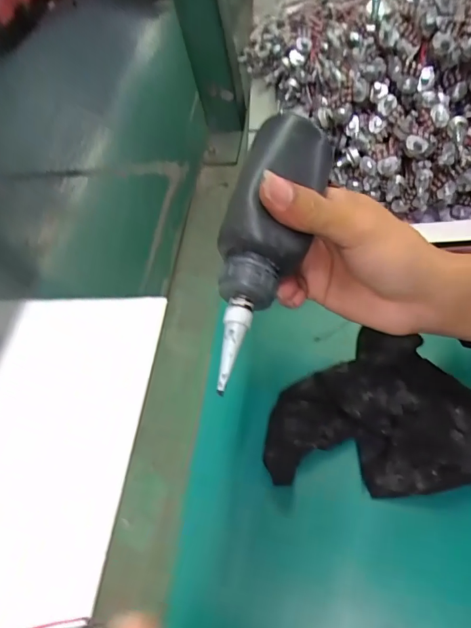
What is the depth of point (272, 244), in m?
0.212
